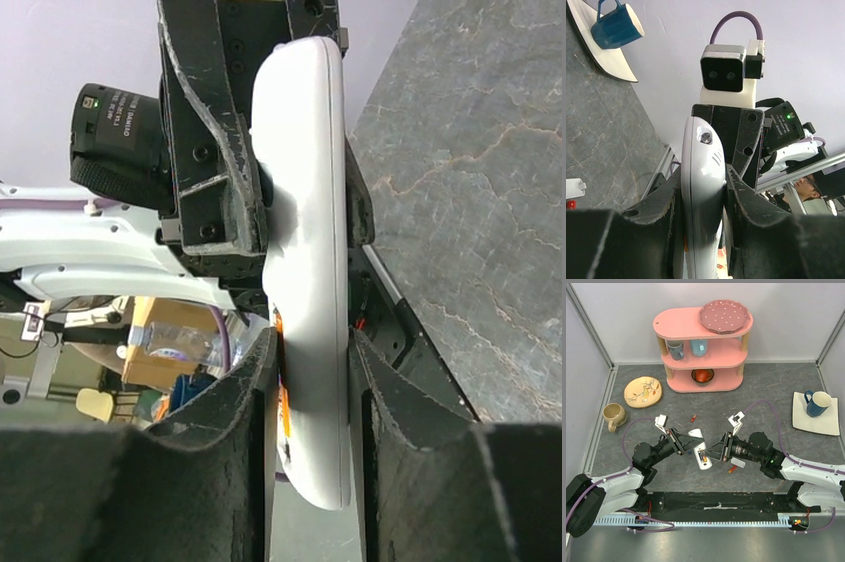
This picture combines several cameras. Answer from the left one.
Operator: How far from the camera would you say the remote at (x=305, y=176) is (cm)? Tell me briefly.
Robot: Maybe 11.3 centimeters.
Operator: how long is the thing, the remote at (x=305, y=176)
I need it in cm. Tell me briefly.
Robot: 13.4 centimeters, roughly.
